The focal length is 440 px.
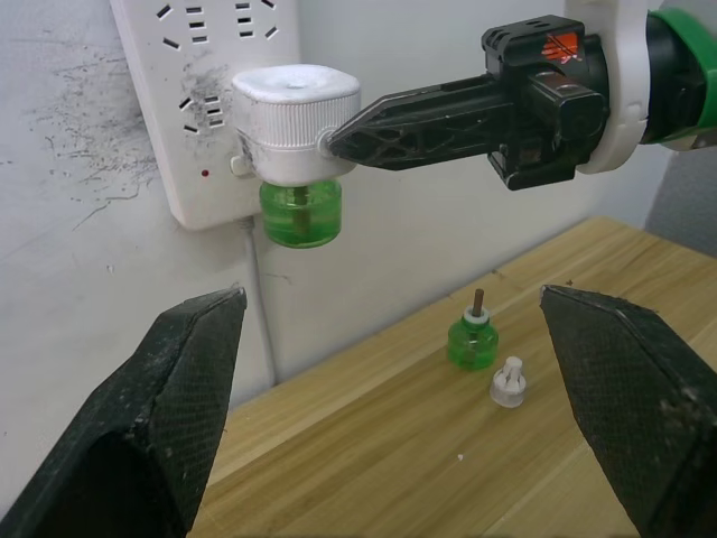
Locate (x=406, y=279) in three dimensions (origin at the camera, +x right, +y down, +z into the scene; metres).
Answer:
(0.051, 0.016, 0.448)

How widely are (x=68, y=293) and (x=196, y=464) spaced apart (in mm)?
235

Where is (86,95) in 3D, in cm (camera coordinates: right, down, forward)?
(-13.4, -8.4, 21.9)

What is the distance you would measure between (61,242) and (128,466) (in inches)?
9.06

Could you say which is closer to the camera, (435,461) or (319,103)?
(319,103)

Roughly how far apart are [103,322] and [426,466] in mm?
242

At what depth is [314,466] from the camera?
329 millimetres

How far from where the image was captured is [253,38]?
225 mm

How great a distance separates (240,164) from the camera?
0.252m

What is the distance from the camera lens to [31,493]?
0.053 metres

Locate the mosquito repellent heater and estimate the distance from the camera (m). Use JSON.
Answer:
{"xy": [292, 118], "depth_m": 0.184}

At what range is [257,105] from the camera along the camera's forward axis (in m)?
0.188

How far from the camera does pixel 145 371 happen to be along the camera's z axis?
66mm

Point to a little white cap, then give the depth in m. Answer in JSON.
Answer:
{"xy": [508, 382], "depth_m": 0.365}

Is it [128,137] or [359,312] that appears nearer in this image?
[128,137]

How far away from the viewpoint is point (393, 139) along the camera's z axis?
17.3 centimetres

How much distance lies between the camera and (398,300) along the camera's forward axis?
0.456 metres

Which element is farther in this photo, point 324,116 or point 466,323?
point 466,323

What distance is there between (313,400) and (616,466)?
1.079 feet
